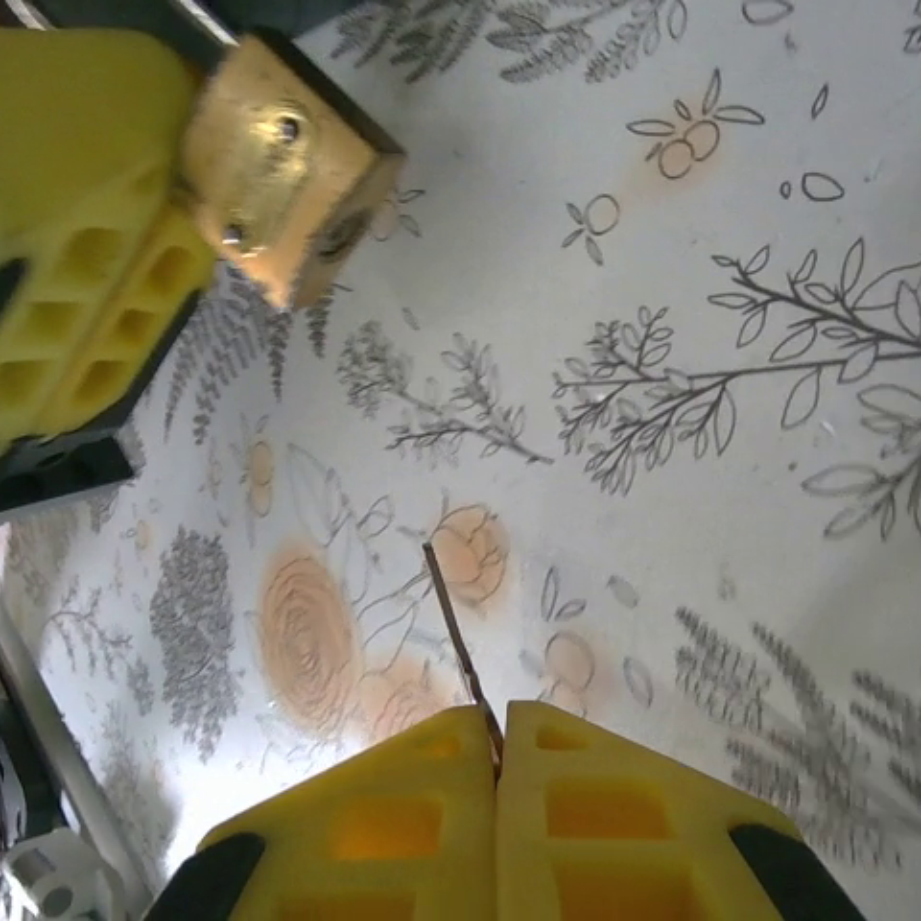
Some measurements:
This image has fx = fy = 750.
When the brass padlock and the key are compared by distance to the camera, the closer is the brass padlock.
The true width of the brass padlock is 2.9 cm.
